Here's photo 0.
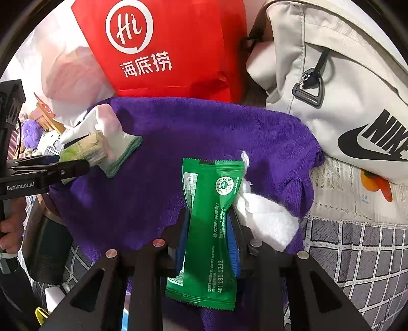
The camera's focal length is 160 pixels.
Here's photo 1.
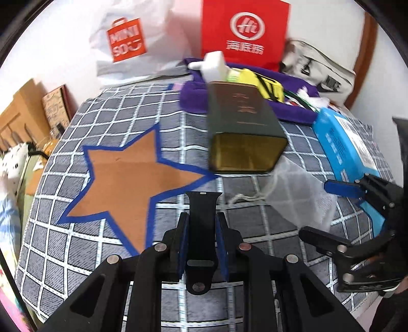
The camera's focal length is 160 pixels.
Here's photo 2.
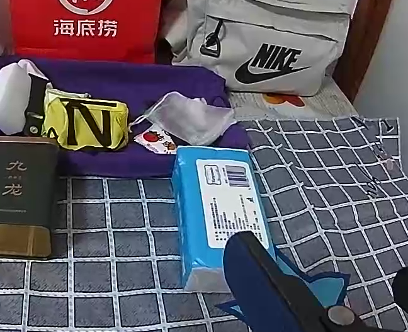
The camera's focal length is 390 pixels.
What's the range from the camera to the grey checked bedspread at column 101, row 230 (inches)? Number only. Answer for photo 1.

5.3

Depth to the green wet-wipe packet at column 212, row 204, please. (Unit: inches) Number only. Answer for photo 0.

4.5

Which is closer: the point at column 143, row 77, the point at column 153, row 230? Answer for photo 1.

point at column 153, row 230

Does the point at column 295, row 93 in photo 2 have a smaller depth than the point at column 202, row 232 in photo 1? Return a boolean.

false

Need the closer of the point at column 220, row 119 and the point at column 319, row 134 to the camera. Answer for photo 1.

point at column 220, row 119

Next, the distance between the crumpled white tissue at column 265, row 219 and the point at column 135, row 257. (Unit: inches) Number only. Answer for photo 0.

3.2

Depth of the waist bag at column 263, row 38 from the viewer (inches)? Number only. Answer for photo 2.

24.2

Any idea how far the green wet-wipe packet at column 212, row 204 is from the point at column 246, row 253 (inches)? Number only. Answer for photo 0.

2.0

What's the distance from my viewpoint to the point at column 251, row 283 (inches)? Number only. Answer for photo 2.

4.2

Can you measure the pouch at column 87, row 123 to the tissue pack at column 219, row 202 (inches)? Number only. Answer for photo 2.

7.7

